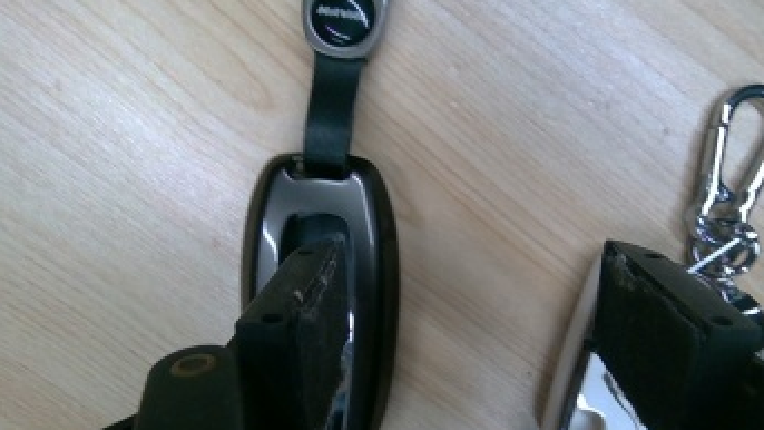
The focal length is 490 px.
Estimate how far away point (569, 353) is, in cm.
13.8
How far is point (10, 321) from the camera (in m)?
0.136
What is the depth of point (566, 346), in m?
0.140
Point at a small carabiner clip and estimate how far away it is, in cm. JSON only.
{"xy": [725, 239], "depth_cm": 13.7}
